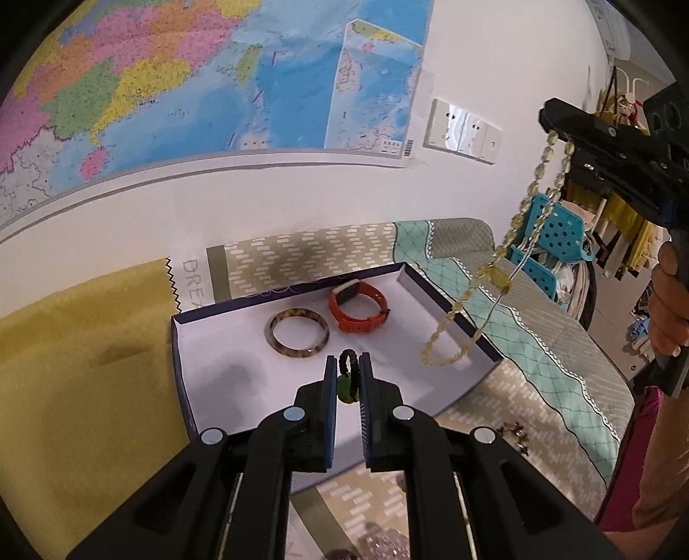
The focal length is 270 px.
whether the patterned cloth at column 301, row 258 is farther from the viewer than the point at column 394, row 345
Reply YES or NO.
YES
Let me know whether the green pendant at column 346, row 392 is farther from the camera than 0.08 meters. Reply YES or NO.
YES
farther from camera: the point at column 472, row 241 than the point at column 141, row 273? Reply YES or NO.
YES
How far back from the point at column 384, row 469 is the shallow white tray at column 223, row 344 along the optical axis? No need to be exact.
0.17 meters
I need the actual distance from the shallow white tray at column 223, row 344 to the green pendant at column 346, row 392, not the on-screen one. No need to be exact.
0.17 meters
